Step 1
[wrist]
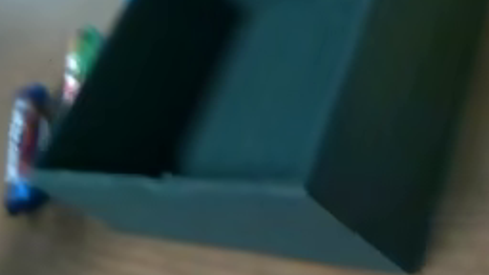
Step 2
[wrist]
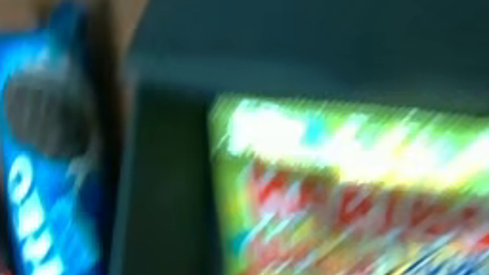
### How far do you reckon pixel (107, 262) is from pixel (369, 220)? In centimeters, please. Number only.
11.9

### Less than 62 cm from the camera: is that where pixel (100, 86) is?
Yes

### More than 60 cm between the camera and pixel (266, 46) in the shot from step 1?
No

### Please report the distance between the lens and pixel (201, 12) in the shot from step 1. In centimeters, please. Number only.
41.8

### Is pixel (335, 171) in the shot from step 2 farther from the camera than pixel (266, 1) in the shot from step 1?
No

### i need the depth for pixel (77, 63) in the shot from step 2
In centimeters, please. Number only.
29.3

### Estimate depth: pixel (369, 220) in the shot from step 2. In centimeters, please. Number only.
24.6

